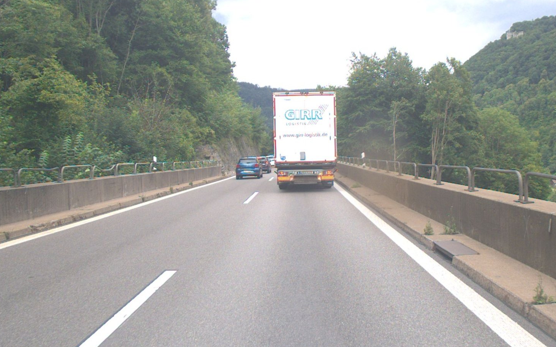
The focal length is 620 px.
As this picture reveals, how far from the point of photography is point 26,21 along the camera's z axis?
4415cm

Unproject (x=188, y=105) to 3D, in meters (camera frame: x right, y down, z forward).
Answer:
(-8.23, -6.05, 57.58)

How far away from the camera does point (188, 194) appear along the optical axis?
82.7ft

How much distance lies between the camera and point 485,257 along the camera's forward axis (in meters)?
8.18

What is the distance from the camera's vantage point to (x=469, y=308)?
618 cm

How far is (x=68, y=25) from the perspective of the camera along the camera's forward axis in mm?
41397

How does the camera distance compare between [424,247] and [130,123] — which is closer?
[424,247]

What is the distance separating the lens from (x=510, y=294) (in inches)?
253

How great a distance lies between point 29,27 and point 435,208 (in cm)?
3329

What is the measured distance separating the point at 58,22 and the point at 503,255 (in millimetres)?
40950

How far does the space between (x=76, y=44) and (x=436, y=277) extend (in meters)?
38.8

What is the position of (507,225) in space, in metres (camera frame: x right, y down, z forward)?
(3.14, 0.68, 8.33)

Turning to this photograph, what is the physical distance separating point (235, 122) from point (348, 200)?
4696 cm

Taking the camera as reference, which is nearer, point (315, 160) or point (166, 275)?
point (166, 275)

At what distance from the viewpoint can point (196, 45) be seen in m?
55.6

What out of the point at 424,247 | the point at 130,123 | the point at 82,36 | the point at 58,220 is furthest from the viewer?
the point at 82,36

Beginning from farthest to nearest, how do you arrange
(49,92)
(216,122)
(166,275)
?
(216,122), (49,92), (166,275)

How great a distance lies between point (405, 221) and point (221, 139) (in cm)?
4874

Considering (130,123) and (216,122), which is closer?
(130,123)

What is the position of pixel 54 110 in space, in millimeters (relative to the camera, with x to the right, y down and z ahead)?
(-12411, -3366, 34878)

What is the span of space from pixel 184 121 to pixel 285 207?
35955 millimetres

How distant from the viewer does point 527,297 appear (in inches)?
235

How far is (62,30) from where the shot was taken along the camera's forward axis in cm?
4164
